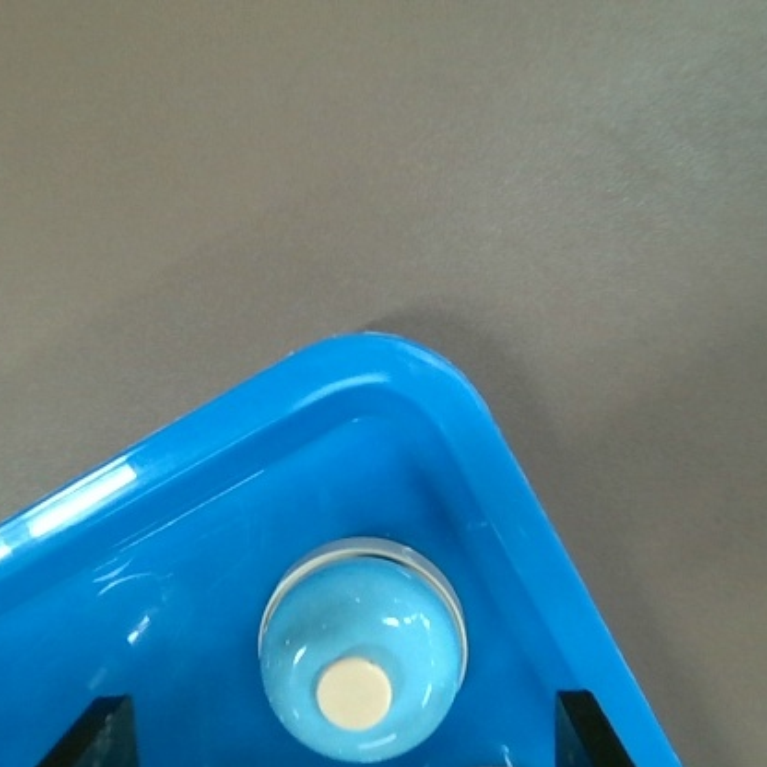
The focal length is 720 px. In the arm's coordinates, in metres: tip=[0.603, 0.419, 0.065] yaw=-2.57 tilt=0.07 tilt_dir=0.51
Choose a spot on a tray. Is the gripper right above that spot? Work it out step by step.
Tray: at (406, 371)
Going straight down, the gripper lands at: (356, 662)
Gap right in the image ≈ 0.013 m
Gap up in the image ≈ 0.076 m
Image right, in the arm's axes = (cos(yaw), sin(yaw)) = (cos(-2.57), sin(-2.57)) = (-0.841, -0.541)
Image up, in the arm's axes = (-sin(yaw), cos(yaw)) = (0.541, -0.841)
Move = gap right × image right + gap up × image up = 0.013 × (-0.841, -0.541) + 0.076 × (0.541, -0.841) = (0.030, -0.071) m
Goal = tip + move = (0.603, 0.419) + (0.030, -0.071) = (0.633, 0.348) m
Distance to move = √(0.030² + (-0.071)²) = 0.077 m
Lined up (within 0.02 m)? 0.077 ≥ 0.02, so no
